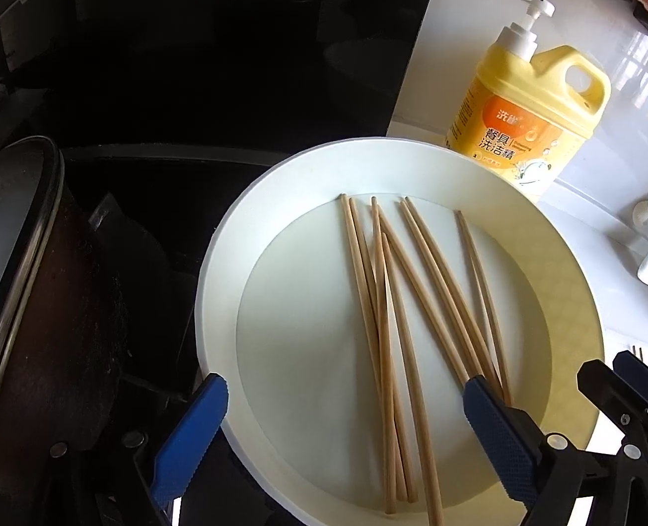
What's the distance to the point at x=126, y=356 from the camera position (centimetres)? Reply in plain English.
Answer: In this image, the depth of the point at x=126, y=356 is roughly 14.1 cm.
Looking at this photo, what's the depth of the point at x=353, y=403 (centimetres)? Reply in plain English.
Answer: The camera is separated from the point at x=353, y=403 by 17.4 cm.
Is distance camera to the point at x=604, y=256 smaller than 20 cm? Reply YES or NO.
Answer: NO.
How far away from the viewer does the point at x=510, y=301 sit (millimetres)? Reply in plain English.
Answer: Looking through the camera, the point at x=510, y=301 is about 228 mm away.
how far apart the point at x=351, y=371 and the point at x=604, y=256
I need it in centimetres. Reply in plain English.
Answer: In the real scene, the point at x=351, y=371 and the point at x=604, y=256 are separated by 44.5 cm, point to point.
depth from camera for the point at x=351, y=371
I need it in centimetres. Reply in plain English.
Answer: The point at x=351, y=371 appears at a camera distance of 18.5 cm.
